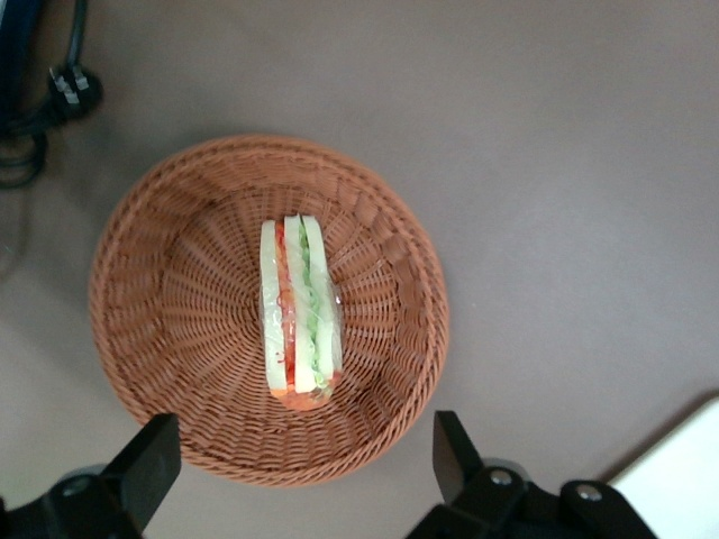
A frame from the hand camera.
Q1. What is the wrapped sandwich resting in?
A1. A round woven basket

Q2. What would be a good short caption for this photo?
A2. Robot gripper near a wicker basket

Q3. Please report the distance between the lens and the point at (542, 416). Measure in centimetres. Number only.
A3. 41.0

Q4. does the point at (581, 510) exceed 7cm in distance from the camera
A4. yes

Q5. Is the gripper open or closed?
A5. Open

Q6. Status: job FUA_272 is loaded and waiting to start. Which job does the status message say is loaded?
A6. The loaded job is FUA_272.

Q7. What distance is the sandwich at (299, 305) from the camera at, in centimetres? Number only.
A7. 30.5

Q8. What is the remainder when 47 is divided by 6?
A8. The remainder is 5, because 6 times 7 is 42.

